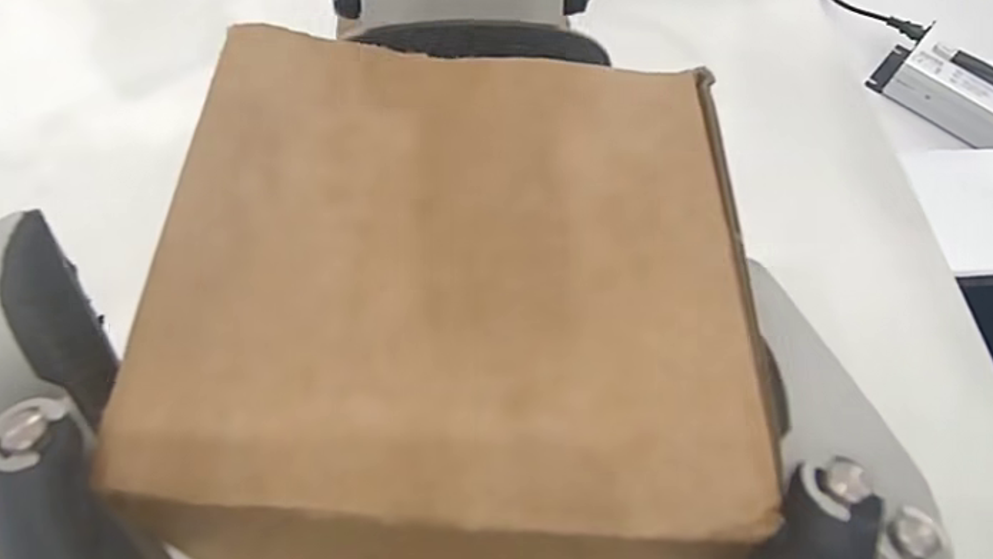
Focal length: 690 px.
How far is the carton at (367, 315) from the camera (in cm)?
9.2
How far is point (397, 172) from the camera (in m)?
0.104
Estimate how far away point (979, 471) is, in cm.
16.5
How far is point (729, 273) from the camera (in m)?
0.097
